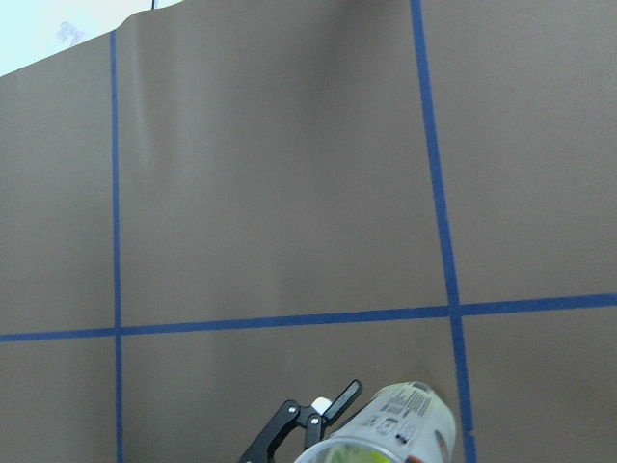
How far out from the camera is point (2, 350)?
591 mm

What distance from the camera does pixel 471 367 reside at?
1.256 ft

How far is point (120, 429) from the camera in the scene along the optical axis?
1.661 feet

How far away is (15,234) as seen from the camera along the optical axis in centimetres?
60.5

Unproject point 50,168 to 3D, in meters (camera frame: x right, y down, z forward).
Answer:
(-0.347, -0.083, 0.596)

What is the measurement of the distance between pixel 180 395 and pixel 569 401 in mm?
373

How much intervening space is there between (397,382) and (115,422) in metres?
0.332

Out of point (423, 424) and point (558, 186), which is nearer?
point (423, 424)

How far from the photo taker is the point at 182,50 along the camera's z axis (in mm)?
536

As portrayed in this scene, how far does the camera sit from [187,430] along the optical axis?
1.557 ft

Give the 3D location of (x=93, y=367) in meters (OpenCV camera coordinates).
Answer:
(-0.257, 0.164, 0.531)

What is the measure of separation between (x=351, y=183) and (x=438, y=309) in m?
0.145

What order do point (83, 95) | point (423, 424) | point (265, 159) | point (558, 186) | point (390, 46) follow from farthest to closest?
point (83, 95) → point (265, 159) → point (390, 46) → point (558, 186) → point (423, 424)

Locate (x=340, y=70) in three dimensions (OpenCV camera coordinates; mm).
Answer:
(33, -164, 459)

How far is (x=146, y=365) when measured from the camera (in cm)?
50.4

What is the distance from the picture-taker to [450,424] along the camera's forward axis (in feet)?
1.158

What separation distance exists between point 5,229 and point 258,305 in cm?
40.7

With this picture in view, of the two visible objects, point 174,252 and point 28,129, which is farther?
point 28,129

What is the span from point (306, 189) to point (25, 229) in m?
0.408

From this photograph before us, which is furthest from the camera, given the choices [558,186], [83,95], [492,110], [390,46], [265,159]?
[83,95]

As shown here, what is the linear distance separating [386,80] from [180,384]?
38.5 cm

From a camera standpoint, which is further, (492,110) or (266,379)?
(266,379)

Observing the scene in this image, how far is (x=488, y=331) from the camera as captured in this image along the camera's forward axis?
0.381m
